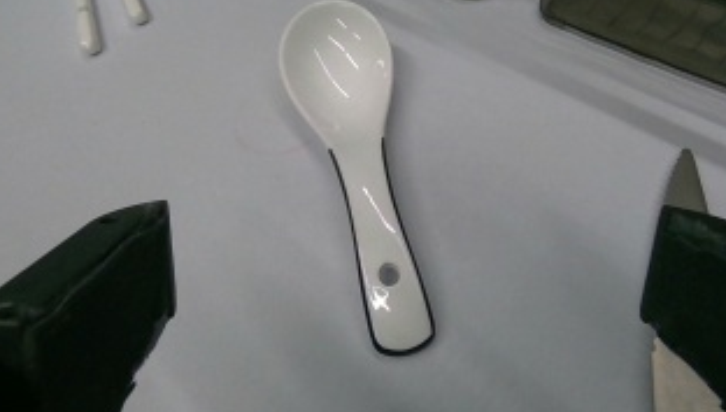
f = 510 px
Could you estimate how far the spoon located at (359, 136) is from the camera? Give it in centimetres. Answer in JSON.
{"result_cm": 18.2}
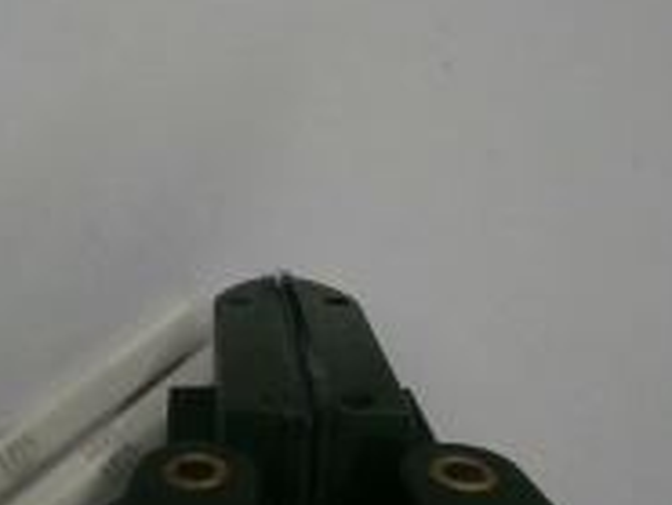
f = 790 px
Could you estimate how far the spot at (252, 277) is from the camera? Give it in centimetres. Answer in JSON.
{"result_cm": 12.3}
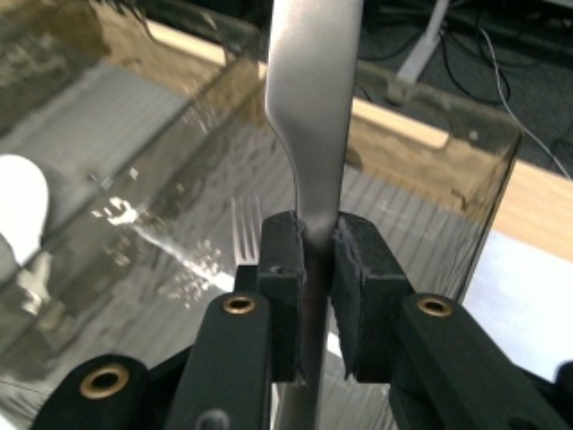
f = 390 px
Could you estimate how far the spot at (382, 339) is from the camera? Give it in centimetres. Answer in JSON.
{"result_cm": 7.5}
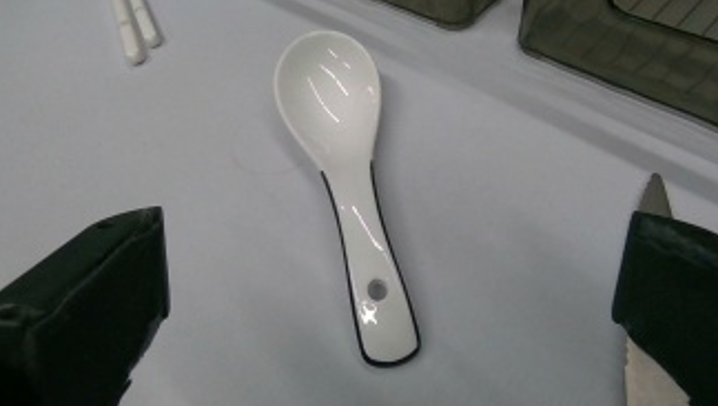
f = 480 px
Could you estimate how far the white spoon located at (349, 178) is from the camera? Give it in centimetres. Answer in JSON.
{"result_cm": 18.0}
